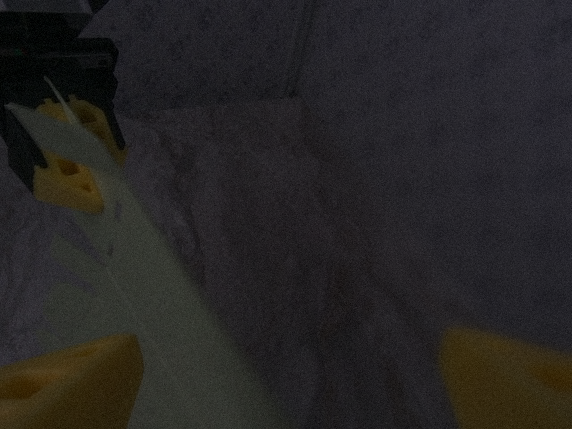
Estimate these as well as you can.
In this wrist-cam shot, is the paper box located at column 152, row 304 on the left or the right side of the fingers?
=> Confirmed: left.
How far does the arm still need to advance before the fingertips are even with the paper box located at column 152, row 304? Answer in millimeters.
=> About 100 millimetres.
